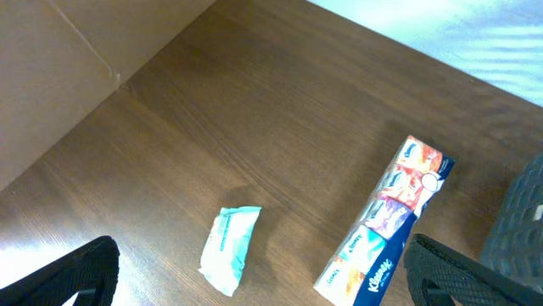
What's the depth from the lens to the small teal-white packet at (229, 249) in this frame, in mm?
Around 386 mm.
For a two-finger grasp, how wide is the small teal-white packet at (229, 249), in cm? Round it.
Around 6 cm.
